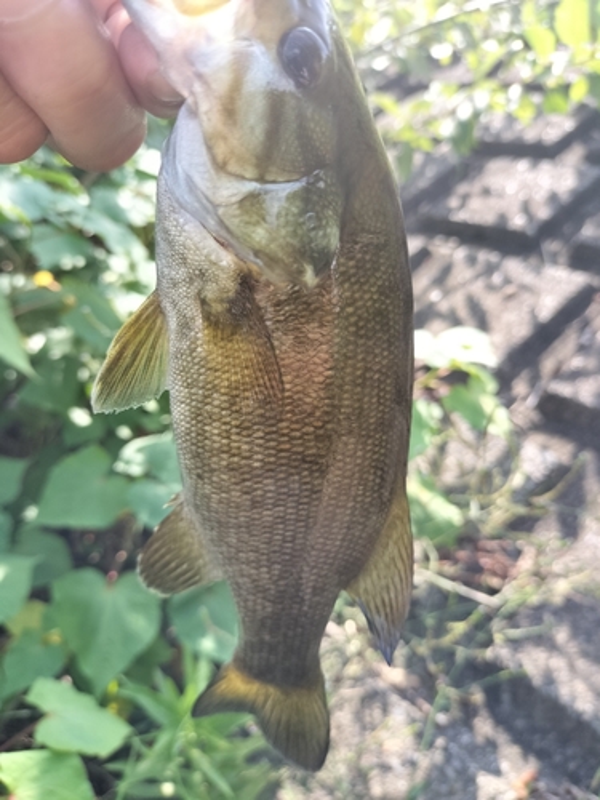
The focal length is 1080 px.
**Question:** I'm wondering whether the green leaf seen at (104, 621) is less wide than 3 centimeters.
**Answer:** no

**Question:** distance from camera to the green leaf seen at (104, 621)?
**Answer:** 21.7 inches

